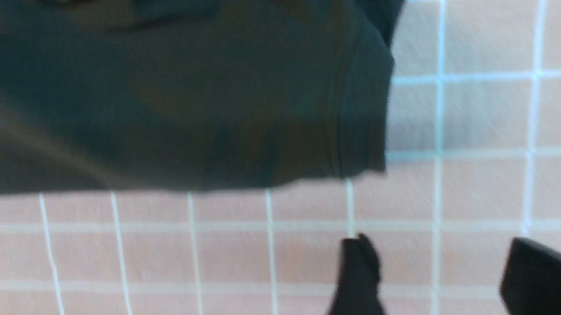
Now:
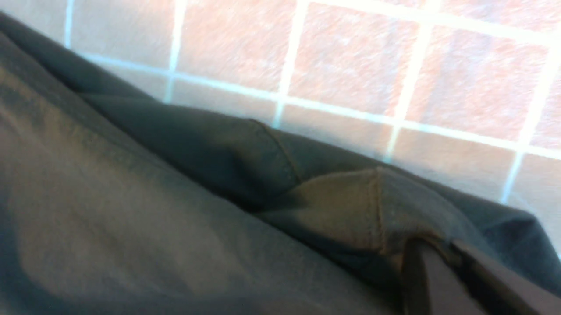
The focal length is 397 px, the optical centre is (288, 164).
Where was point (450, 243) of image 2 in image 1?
on the gripper
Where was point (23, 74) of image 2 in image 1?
out of view
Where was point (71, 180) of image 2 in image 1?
out of view
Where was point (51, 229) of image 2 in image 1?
out of view
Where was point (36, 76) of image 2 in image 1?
out of view
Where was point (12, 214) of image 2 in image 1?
out of view
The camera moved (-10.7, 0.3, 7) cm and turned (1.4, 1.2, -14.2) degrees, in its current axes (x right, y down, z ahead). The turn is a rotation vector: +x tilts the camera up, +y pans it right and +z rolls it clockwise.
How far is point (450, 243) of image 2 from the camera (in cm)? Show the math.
In image 1: it moves with the camera, so can't triangulate
Estimated depth: about 10.3 cm
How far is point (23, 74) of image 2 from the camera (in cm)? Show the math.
In image 1: out of view, so can't triangulate
Estimated depth: about 15.8 cm
